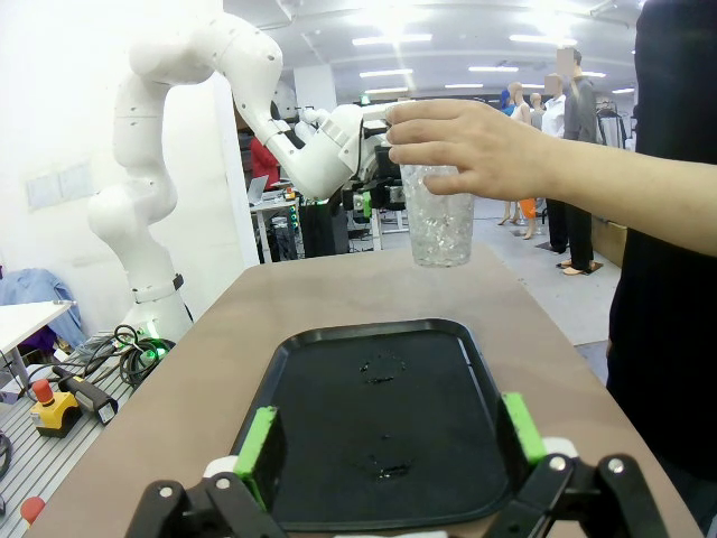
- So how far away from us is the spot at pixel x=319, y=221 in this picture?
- 2899 millimetres
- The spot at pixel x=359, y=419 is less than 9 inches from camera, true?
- No
